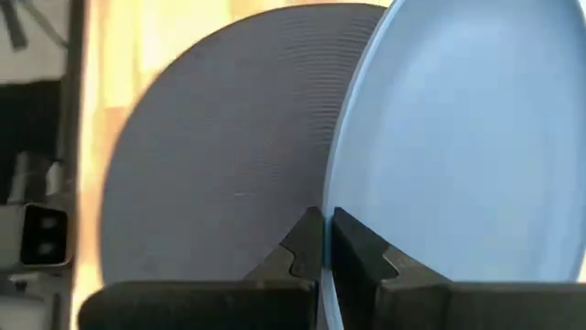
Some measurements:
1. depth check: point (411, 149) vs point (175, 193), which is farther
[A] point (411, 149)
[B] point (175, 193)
[B]
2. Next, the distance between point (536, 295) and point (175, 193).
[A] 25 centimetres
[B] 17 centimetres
[A]
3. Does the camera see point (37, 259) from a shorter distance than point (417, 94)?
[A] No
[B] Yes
[A]
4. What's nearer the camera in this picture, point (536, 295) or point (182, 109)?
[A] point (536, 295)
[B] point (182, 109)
[A]
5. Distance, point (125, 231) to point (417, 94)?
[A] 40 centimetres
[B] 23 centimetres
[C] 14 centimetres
[B]
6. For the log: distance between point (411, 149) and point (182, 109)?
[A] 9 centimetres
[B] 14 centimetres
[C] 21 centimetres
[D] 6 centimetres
[C]
